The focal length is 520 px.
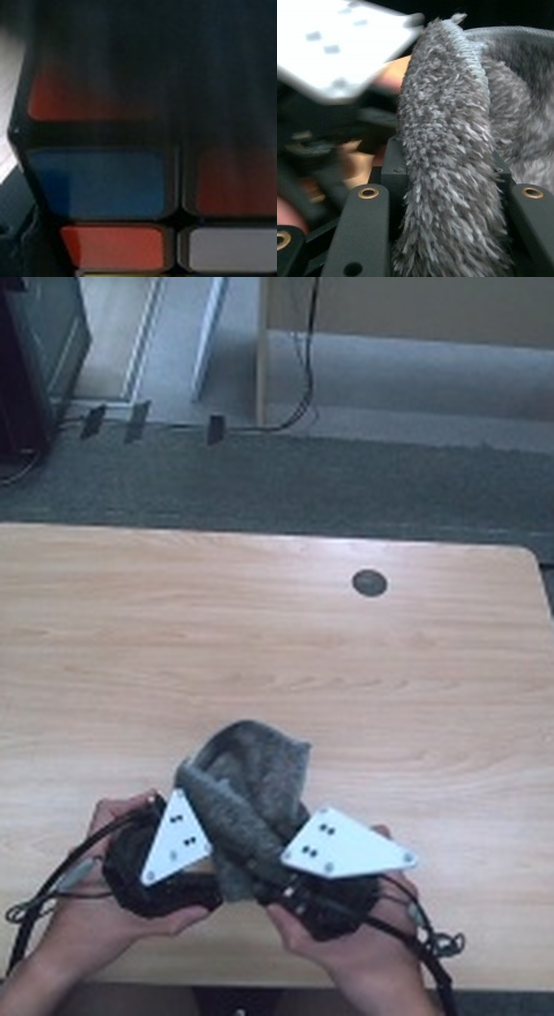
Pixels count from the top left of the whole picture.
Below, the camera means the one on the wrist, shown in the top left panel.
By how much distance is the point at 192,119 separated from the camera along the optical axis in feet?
0.225

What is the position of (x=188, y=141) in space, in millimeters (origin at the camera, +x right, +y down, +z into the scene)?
(7, 0, 68)

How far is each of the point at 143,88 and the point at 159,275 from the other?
0.124ft

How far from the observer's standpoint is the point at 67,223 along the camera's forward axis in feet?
0.270

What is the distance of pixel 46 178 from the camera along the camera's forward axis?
7.5 centimetres

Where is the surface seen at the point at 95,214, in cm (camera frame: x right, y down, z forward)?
(-0.6, 1.2, 8.0)

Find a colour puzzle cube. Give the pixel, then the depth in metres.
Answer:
(228, 221), 0.079 metres

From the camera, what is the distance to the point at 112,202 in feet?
0.255

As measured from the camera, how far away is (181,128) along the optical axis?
69mm

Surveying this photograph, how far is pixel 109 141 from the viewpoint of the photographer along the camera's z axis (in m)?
0.069

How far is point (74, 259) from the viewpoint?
0.088 meters

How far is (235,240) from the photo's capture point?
0.268 feet

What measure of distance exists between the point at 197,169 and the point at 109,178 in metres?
0.013
